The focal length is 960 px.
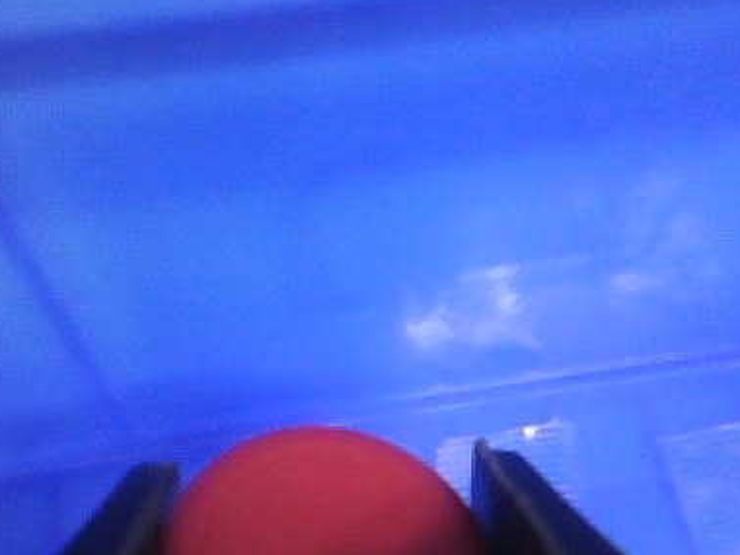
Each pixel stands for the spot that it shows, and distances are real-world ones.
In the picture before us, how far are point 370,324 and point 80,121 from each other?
7.8cm

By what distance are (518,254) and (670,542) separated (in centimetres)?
8.2

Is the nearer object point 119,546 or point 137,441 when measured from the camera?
point 119,546

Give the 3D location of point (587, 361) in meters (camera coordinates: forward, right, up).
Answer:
(0.215, 0.047, -0.018)

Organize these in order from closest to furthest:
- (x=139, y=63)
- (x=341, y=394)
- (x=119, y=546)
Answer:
(x=119, y=546) → (x=139, y=63) → (x=341, y=394)

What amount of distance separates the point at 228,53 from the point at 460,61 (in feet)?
0.098

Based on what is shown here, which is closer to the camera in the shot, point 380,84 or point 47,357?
point 380,84

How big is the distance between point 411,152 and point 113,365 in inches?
2.91

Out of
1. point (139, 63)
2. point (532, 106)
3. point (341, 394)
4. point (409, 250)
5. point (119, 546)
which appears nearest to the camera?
point (119, 546)

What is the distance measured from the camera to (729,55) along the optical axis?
0.436 feet

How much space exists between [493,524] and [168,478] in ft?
0.118

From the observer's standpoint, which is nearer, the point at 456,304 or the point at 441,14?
the point at 441,14

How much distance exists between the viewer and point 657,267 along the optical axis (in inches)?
7.16

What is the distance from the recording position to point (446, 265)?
0.167 meters

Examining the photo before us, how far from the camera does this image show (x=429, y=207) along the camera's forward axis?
150 mm

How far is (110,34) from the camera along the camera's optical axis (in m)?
0.107

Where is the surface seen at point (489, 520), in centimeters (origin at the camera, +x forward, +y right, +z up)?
(10.6, 1.3, -2.7)

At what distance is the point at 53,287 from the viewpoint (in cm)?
14.9

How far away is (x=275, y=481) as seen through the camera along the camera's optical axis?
0.346 feet

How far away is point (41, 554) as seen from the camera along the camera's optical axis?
0.200 m

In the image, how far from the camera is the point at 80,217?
0.135 m

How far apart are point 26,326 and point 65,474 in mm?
62

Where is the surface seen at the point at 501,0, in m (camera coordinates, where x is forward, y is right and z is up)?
(0.115, 0.016, 0.033)
